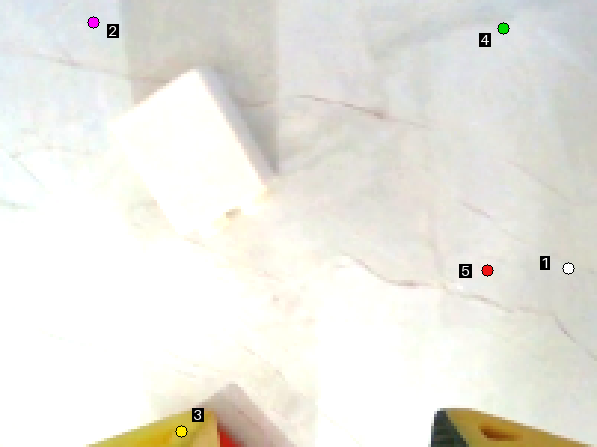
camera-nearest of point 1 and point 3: point 3
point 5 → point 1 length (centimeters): 2.4
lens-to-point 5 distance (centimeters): 16.2
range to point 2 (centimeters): 16.1
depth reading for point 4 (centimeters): 14.2
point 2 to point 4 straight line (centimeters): 11.9
